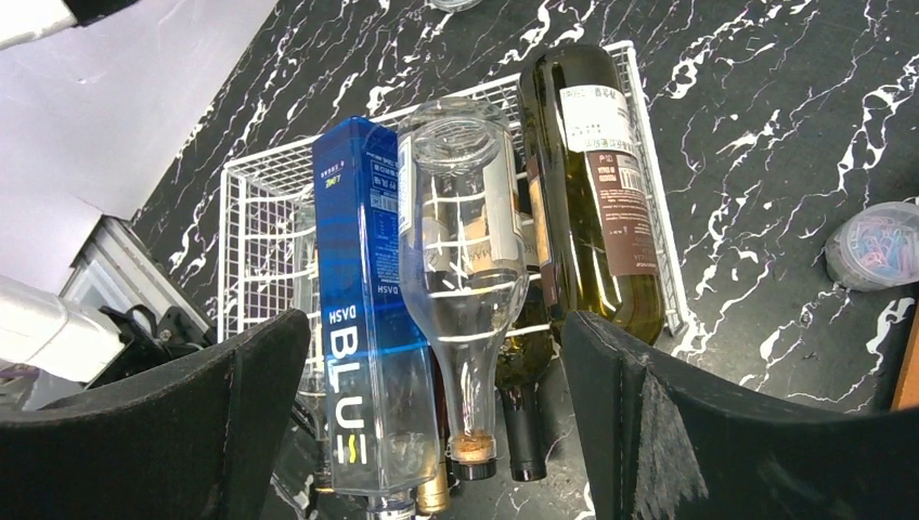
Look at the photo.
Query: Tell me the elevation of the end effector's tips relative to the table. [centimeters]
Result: 32 centimeters
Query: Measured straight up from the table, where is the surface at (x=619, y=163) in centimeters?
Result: 17 centimeters
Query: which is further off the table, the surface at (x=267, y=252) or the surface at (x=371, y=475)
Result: the surface at (x=371, y=475)
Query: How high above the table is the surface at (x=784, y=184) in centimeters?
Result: 0 centimeters
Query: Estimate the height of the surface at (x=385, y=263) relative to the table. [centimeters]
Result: 16 centimeters
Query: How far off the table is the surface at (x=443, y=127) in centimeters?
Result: 18 centimeters
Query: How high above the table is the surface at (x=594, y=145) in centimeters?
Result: 18 centimeters
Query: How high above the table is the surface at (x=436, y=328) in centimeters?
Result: 17 centimeters
